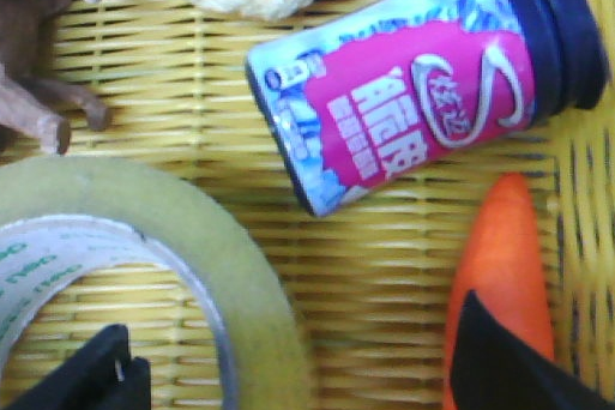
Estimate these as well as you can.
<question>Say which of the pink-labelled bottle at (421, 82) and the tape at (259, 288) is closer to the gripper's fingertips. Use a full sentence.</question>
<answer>Of the pink-labelled bottle at (421, 82) and the tape at (259, 288), the one the claw is nearest to is the tape.</answer>
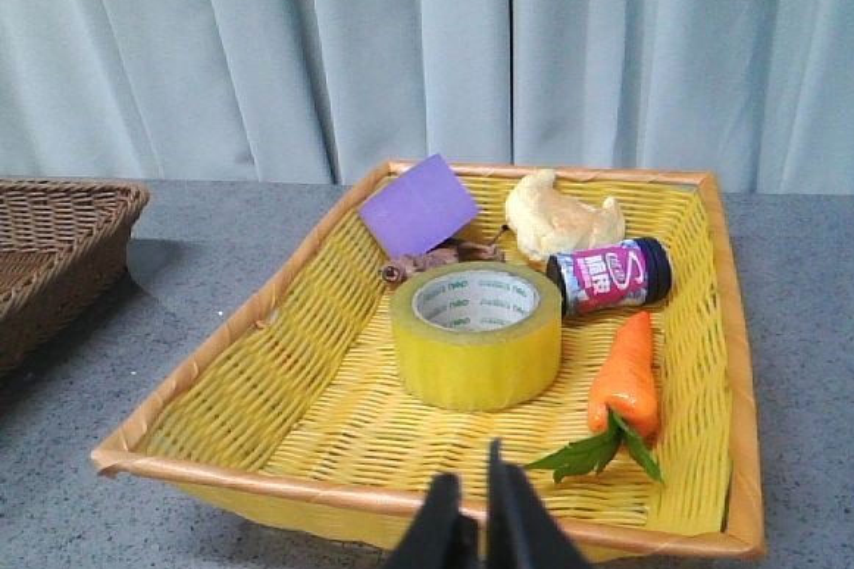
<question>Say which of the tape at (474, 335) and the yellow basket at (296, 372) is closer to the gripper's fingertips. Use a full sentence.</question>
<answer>Of the tape at (474, 335) and the yellow basket at (296, 372), the one the claw is nearest to is the tape.</answer>
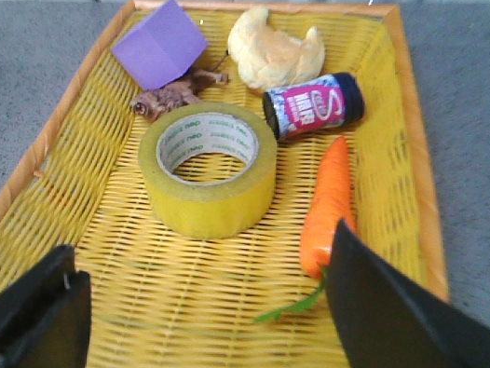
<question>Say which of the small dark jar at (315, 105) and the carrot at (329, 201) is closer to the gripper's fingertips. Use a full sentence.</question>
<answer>Of the small dark jar at (315, 105) and the carrot at (329, 201), the one the claw is nearest to is the carrot.</answer>
